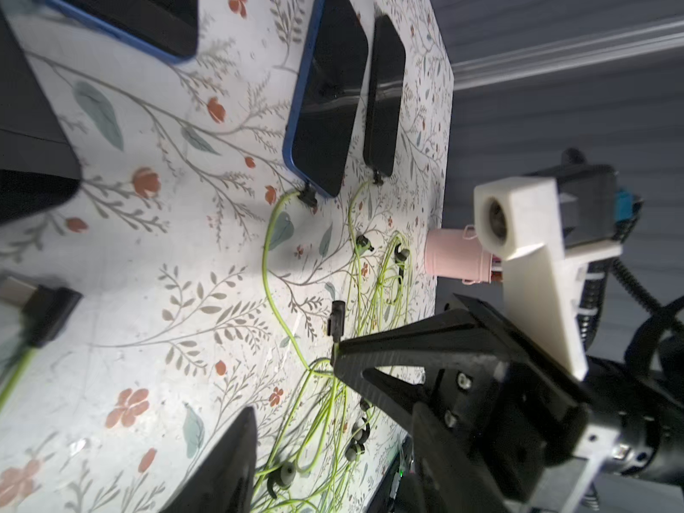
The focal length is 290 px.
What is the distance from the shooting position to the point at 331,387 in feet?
0.932

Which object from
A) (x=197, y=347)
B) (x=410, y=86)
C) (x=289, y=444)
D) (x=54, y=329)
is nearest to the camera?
(x=54, y=329)

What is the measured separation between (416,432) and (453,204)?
2.318 ft

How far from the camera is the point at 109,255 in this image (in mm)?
113

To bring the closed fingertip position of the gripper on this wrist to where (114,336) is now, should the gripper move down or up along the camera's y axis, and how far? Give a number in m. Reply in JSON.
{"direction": "up", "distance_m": 0.019}

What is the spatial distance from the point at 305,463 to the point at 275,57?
30.1cm

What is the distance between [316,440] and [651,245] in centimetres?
69.5

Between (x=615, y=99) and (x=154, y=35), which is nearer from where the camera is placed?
(x=154, y=35)

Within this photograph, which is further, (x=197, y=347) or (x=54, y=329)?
(x=197, y=347)

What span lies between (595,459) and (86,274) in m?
0.205

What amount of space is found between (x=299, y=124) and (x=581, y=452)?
0.213 m

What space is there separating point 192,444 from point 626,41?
34.44 inches

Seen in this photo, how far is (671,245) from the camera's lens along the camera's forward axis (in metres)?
0.548

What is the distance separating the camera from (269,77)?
0.589 ft

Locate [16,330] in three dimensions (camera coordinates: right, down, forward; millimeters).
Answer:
(-107, 23, 91)

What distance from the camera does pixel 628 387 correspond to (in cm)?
15.8

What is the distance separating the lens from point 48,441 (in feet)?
0.330

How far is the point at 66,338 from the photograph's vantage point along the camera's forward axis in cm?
10.3

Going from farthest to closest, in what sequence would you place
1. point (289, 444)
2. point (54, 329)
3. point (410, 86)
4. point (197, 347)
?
point (410, 86)
point (289, 444)
point (197, 347)
point (54, 329)

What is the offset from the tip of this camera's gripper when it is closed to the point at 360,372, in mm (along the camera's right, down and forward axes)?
(12, 5, 53)

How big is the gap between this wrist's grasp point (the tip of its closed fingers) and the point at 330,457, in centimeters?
24.7

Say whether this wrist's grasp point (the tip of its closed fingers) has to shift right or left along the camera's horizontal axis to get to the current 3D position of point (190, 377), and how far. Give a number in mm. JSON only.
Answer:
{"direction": "left", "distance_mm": 77}

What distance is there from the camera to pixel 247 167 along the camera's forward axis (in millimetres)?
170

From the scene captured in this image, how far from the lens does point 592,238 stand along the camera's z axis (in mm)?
125

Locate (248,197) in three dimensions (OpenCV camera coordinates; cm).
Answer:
(-5.7, -3.3, 17.3)

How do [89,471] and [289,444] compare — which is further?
[289,444]

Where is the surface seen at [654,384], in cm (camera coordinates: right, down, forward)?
(15.6, 6.0, 14.9)
